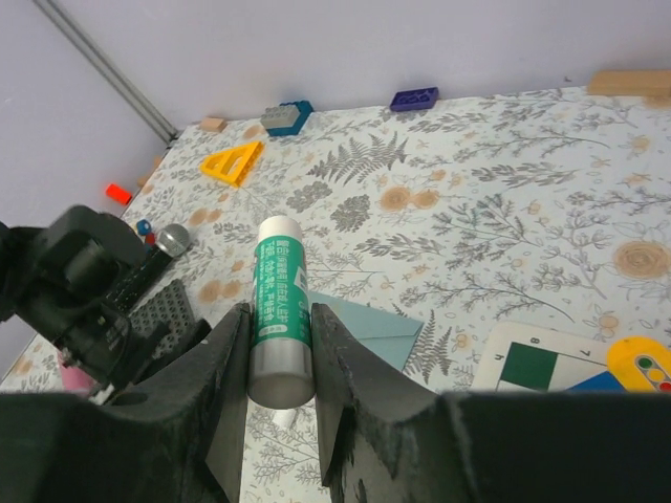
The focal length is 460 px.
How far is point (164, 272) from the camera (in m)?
0.742
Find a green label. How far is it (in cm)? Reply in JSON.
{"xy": [278, 280], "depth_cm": 14.9}
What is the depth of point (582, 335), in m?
0.375
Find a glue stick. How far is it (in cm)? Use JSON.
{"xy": [281, 376], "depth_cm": 12.3}
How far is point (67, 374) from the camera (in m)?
0.648
